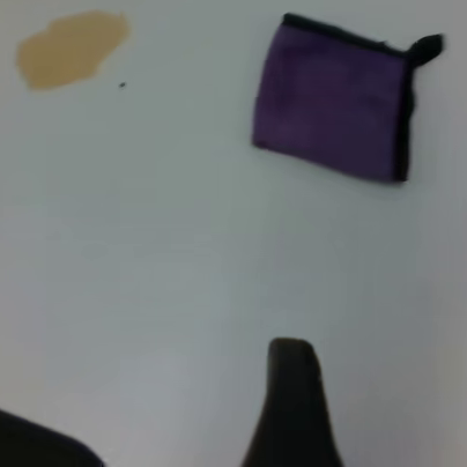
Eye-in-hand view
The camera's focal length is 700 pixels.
Q1. I need the actual distance from the purple rag at (x=333, y=103) to the tea stain at (x=71, y=49), not the on-screen one.
A1. The distance from the purple rag to the tea stain is 19.9cm.

Q2. Find the distance between the purple rag and the camera.
A2. Measured from the camera, the purple rag is 50.4cm away.

Q3. Measure longest side of the tea stain.
A3. The span of the tea stain along its longest direction is 8.8cm.

